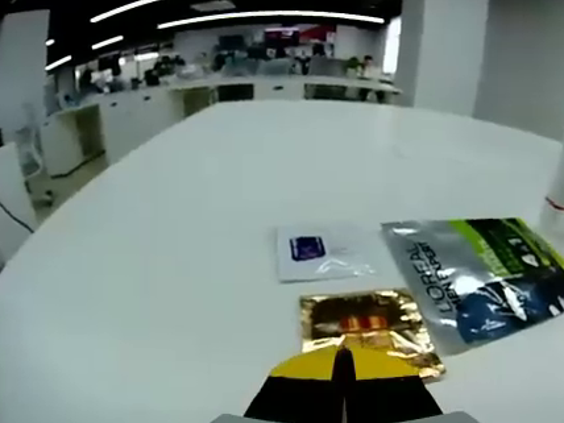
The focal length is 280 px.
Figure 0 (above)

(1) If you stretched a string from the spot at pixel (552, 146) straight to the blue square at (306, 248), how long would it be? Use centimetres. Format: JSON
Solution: {"answer_cm": 106.2}
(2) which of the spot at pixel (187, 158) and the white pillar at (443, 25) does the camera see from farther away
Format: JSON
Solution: {"answer": "white pillar at (443, 25)"}
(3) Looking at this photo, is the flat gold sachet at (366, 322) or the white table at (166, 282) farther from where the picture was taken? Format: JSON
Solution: {"answer": "white table"}
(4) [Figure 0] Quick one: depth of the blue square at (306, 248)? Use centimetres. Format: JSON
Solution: {"answer_cm": 19.0}
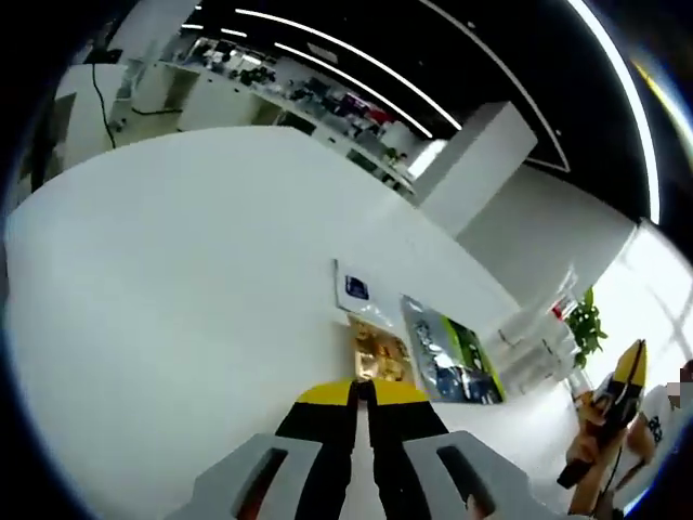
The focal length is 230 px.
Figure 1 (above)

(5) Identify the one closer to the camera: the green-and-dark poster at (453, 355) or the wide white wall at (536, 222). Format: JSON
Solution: {"answer": "green-and-dark poster"}
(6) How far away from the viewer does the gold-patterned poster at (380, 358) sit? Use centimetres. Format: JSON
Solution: {"answer_cm": 14.7}
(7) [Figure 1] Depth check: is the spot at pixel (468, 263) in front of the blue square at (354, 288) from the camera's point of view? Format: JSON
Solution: {"answer": false}
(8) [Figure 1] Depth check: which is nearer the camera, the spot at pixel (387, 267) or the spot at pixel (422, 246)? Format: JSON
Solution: {"answer": "spot at pixel (387, 267)"}
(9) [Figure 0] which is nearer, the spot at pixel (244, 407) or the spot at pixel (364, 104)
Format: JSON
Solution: {"answer": "spot at pixel (244, 407)"}
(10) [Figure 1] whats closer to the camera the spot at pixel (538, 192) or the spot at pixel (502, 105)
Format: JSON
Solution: {"answer": "spot at pixel (502, 105)"}
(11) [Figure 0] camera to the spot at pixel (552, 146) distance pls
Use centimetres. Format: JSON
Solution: {"answer_cm": 62.5}
